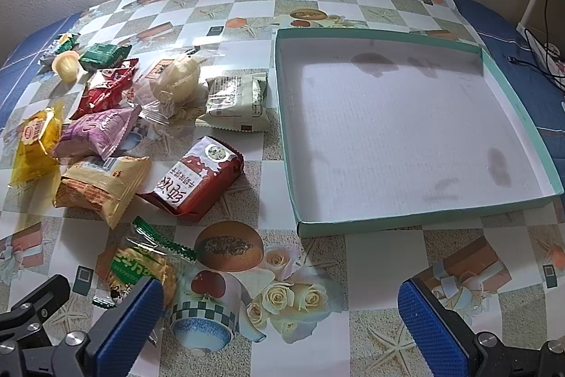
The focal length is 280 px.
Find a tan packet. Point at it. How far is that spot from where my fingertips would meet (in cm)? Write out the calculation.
Where the fingertips would meet: pixel (280, 273), depth ≈ 12.9 cm
Tan packet: pixel (236, 100), depth ≈ 24.5 cm
Forward = object depth − fingertip depth = 24.5 − 12.9 = 11.6 cm
Right of the fingertips ≈ -3.9 cm
Down from the fingertips ≈ -12.3 cm
Distance = √(forward² + right² + down²) = √(11.6² + (-3.9)² + (-12.3)²) = 17.4 cm
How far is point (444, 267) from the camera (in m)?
0.19
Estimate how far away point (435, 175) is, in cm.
22.6
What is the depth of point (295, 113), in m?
0.26
